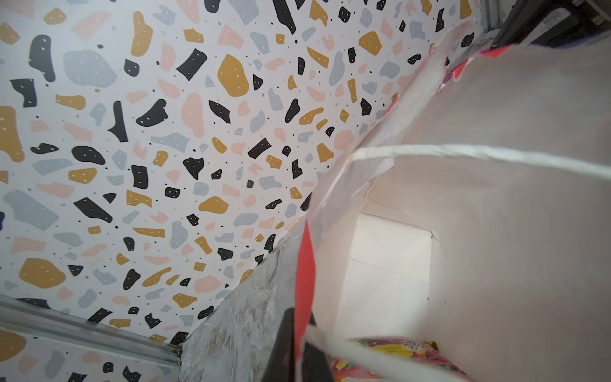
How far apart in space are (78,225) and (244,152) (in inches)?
13.07

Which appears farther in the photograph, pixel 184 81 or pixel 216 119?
pixel 216 119

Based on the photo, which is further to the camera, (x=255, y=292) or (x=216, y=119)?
(x=255, y=292)

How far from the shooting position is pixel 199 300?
22.09 inches

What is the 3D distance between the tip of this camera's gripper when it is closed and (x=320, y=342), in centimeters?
2.2

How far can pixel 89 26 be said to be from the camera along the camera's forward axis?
0.316m

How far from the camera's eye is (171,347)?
1.877ft

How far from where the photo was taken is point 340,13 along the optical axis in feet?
1.447

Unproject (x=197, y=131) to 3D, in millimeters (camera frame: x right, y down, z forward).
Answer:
(-206, -129, 419)

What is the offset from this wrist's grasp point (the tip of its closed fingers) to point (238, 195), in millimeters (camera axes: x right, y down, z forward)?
(-148, -63, 407)

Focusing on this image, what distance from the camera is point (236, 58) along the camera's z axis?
15.82 inches

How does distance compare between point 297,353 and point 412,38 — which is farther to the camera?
point 412,38

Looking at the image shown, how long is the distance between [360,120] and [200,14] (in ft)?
1.274

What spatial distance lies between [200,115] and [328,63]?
0.953ft

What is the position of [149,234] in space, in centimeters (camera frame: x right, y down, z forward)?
(-32.3, 6.6, 45.3)

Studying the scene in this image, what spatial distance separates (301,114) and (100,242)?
48.1 cm

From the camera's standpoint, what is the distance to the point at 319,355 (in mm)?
66

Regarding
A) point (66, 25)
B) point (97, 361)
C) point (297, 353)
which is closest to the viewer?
point (297, 353)

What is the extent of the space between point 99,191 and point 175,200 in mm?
121

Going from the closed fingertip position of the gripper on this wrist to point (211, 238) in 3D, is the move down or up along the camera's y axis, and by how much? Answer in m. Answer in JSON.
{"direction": "down", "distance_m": 0.033}

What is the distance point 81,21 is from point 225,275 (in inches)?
20.23

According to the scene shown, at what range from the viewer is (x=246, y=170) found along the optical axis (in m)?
0.487

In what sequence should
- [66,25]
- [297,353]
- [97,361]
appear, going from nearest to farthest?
[297,353], [66,25], [97,361]

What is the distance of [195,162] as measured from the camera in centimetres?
43.9

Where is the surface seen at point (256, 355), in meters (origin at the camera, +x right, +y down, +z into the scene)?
(-0.086, 0.276, 0.409)

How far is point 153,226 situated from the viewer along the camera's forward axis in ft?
1.479

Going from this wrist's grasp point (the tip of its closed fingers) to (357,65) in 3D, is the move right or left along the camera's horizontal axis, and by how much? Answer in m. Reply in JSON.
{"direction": "right", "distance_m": 0.132}
